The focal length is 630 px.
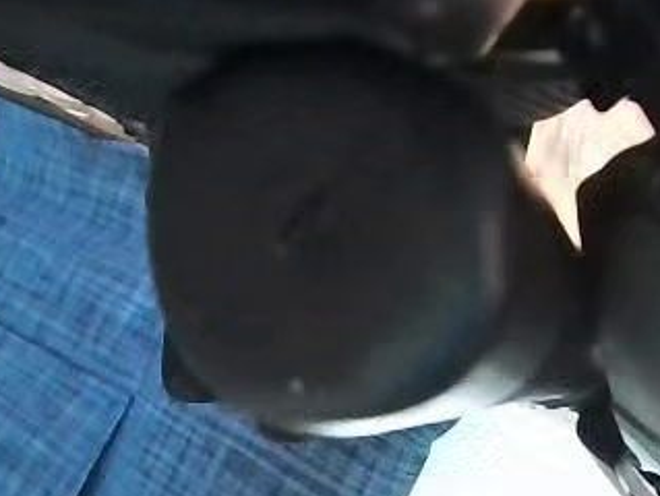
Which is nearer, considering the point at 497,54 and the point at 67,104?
the point at 497,54

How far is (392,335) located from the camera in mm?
51

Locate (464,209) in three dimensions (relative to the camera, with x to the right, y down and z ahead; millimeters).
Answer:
(11, -3, 51)

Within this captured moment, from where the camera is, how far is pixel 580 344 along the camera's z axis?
0.069 meters

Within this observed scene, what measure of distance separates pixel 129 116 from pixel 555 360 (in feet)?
0.165

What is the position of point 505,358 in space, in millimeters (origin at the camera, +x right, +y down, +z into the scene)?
(16, 10, 55)

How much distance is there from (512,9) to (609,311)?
0.107 ft

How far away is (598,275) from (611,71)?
0.067 feet

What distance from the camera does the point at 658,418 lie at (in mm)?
69

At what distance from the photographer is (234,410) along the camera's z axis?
2.19 inches

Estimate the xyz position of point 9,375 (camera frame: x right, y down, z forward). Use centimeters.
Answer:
(-12.1, 4.8, 23.3)

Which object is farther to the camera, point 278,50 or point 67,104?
point 67,104

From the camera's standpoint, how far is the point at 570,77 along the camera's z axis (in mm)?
69

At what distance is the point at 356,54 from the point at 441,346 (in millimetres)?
25

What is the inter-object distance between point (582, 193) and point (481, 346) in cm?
2.4

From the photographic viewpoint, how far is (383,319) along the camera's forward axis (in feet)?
0.169

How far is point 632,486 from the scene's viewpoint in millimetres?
85

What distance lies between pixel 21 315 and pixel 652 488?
0.744 ft

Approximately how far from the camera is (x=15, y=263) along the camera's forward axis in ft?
0.815

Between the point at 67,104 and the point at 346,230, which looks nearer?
the point at 346,230

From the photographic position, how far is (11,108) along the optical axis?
0.906 feet
